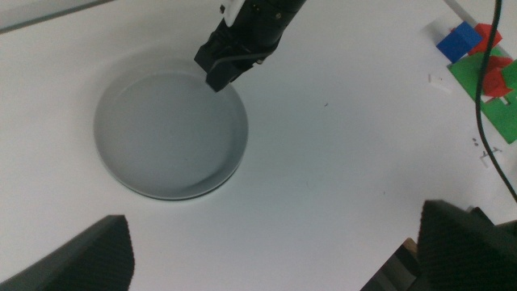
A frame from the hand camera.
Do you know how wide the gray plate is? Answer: Roughly 192 mm.
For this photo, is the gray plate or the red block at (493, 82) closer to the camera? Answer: The gray plate.
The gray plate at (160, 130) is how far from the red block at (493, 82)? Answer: Roughly 603 mm.
